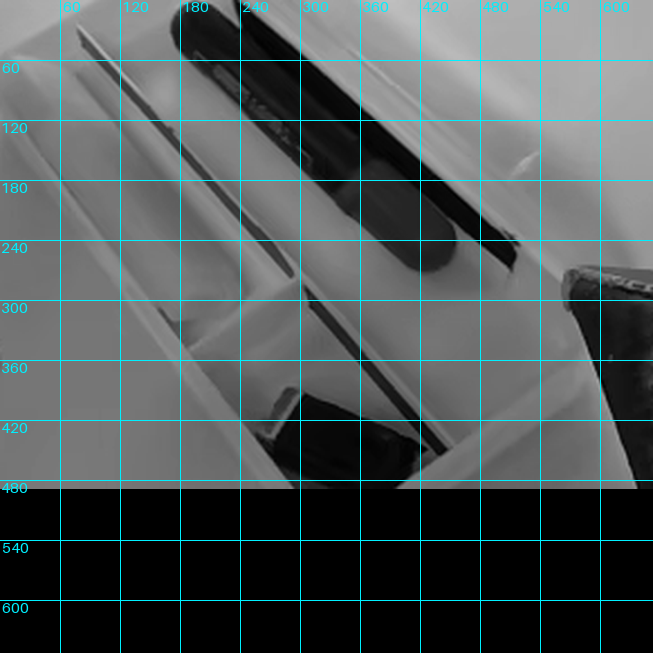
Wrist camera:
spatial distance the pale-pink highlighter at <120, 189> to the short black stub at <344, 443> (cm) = 9.5
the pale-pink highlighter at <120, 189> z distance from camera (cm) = 24.6
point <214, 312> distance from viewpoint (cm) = 23.2
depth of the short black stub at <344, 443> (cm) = 20.9
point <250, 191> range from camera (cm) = 26.9
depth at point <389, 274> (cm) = 25.2
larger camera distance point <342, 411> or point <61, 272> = point <61, 272>
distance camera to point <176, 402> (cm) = 23.0
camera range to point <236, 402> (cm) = 22.6
